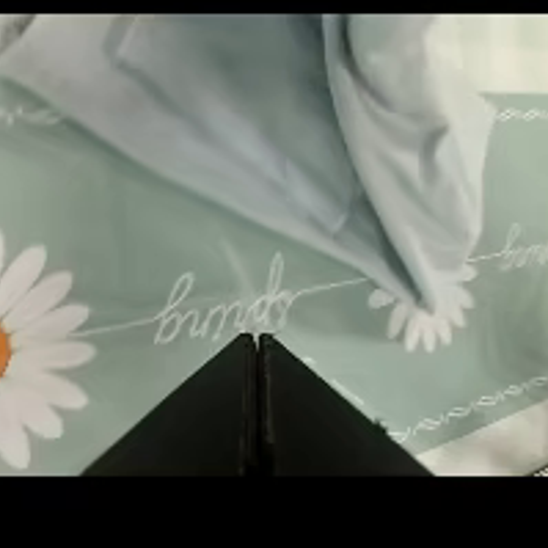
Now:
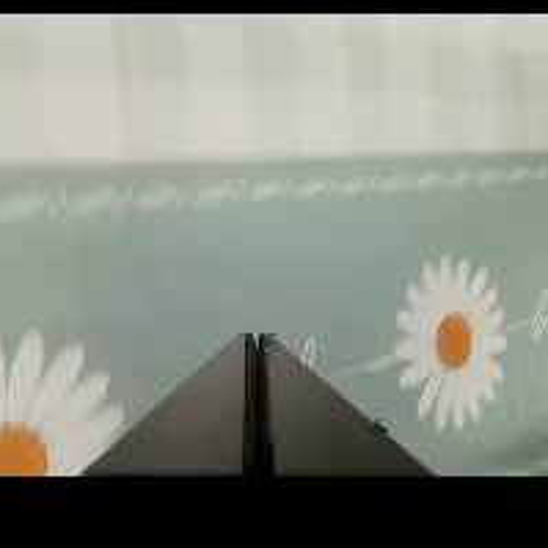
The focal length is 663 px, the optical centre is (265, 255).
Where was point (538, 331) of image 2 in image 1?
[507, 263]
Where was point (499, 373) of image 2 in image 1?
[470, 300]
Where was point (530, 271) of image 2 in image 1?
[500, 204]
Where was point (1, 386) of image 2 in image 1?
out of view
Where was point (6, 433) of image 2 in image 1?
out of view
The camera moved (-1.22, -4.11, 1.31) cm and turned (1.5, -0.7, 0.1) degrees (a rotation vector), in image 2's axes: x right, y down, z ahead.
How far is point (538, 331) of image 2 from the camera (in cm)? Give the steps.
Match in image 1: (507, 263)
Lens distortion: small
Without the rotation = (507, 263) rotated by (-1.5, 0.7, -0.1) degrees = (516, 280)
Shift in y = 280 - 331 = -51 px
Pixels from centre = 280 - 255 = 25 px
Depth = (focal length × move down - pixels from centre × move ahead) / shift = (663 × (-4.11) - 25 × 1.31) / (-51) = (-2724.93 - 32.75) / (-51) = -2757.68 / (-51) = 54.1 cm
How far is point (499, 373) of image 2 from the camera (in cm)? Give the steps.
Match in image 1: (470, 300)
Lens distortion: small
Without the rotation = (470, 300) rotated by (-1.5, 0.7, -0.1) degrees = (479, 317)
Shift in y = 317 - 373 = -56 px
Pixels from centre = 317 - 255 = 62 px
Depth = (focal length × move down - pixels from centre × move ahead) / shift = (663 × (-4.11) - 62 × 1.31) / (-56) = (-2724.93 - 81.22) / (-56) = -2806.15 / (-56) = 50.1 cm
